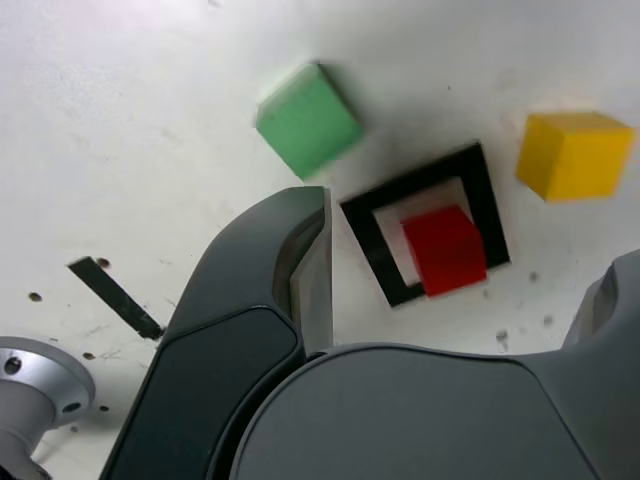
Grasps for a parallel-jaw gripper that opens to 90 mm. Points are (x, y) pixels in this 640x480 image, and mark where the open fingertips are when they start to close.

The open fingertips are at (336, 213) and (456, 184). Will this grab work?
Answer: No

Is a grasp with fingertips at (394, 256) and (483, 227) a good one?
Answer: Yes

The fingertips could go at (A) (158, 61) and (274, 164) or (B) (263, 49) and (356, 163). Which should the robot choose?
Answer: B

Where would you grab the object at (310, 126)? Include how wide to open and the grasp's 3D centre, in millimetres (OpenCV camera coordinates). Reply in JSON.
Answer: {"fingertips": [[264, 150], [354, 77]], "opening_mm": 63, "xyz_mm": [-5, -69, 214]}

